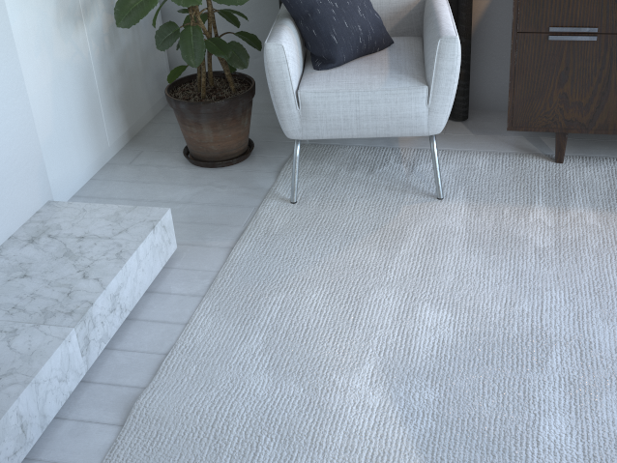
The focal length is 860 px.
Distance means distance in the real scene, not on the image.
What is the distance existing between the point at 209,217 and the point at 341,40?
0.69 metres

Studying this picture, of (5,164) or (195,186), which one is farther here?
(195,186)

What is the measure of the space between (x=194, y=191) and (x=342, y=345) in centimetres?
101

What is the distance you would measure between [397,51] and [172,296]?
1.10 meters

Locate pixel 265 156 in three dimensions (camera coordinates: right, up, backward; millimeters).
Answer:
(-155, 273, -3105)

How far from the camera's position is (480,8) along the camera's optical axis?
3.15 meters

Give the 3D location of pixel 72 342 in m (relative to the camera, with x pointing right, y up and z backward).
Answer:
(-0.54, -0.25, -1.98)

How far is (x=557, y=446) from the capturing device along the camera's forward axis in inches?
68.8

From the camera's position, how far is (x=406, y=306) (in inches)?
87.4

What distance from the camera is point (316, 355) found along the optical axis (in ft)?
6.81

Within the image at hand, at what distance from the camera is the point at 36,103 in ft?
8.72

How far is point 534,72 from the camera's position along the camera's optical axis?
8.91ft

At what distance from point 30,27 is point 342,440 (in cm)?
160

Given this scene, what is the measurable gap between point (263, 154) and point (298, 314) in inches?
40.6

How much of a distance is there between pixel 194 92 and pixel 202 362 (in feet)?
4.10

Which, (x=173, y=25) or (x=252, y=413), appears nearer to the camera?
(x=252, y=413)

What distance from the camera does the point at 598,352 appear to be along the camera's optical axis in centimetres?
199

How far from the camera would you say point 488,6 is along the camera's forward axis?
3.14m

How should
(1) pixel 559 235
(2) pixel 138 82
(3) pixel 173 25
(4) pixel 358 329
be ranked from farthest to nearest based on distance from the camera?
(2) pixel 138 82 > (3) pixel 173 25 > (1) pixel 559 235 > (4) pixel 358 329

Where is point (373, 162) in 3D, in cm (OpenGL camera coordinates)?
(23, 24, -298)

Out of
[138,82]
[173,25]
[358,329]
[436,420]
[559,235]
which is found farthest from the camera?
[138,82]

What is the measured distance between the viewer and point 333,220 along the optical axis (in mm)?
2651
